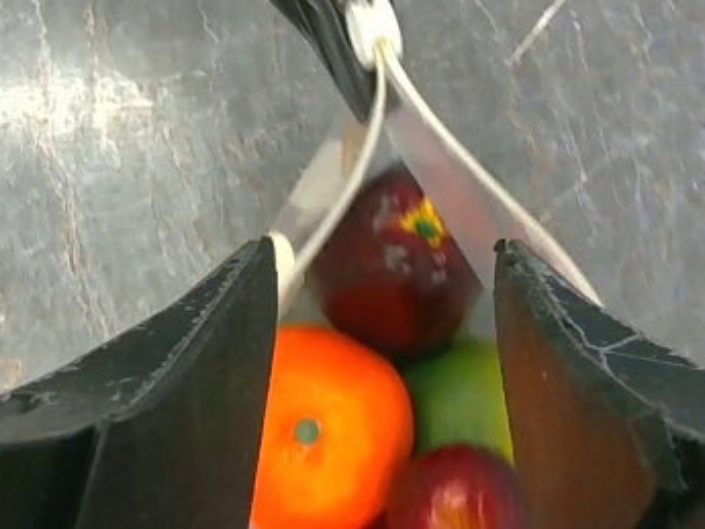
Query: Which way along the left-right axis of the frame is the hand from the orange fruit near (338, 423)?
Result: Right
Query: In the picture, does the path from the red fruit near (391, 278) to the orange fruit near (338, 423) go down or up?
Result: Down
